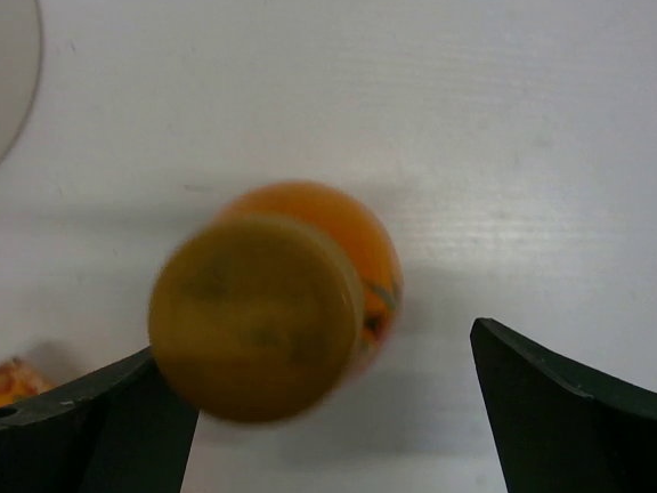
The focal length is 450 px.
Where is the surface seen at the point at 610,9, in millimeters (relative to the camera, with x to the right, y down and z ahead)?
(117, -98, 182)

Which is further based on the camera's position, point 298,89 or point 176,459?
point 298,89

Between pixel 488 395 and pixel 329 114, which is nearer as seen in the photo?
pixel 488 395

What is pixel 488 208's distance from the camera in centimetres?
18.8

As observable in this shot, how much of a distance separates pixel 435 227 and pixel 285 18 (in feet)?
0.36

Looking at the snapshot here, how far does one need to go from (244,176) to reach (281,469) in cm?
13.2

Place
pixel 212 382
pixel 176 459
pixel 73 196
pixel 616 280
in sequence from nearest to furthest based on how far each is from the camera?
pixel 212 382
pixel 176 459
pixel 616 280
pixel 73 196

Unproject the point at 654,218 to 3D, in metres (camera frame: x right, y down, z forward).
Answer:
(0.137, -0.012, 0.182)

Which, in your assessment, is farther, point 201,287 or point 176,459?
point 176,459

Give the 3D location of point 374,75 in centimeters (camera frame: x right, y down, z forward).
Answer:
(2.0, -7.2, 19.1)

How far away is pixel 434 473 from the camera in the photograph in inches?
7.58

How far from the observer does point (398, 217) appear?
0.628 feet

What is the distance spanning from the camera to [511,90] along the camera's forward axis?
18.6 cm

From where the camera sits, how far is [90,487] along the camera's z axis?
0.08m

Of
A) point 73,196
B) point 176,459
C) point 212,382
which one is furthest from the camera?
point 73,196

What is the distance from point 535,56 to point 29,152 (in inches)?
8.84

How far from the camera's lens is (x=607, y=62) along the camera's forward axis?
0.18 metres

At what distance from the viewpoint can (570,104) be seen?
18.4 centimetres

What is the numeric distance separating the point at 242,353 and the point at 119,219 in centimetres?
15.1

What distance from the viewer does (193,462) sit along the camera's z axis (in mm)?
202

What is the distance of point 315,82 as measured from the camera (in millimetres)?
194

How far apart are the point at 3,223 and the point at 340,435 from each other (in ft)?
0.59

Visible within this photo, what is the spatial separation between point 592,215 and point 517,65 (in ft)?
0.23
